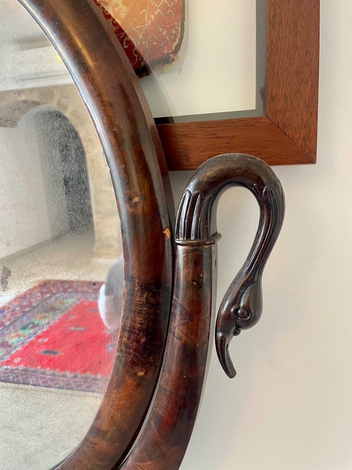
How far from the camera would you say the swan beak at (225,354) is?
474 millimetres
